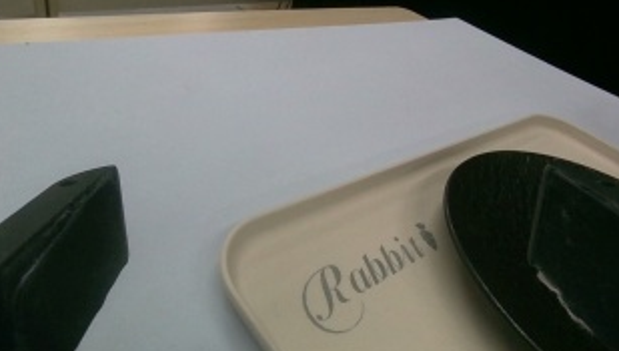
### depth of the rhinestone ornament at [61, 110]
not in view

### Which of the point at [65, 49] or the point at [169, 185] is the shorter distance from the camera?
the point at [169, 185]

### Estimate the camera's range to the point at [297, 153].
29.2 cm

### If you measured straight from the point at [355, 251] to the plate at [499, 215] with a ruler, what would you get?
9.8 cm

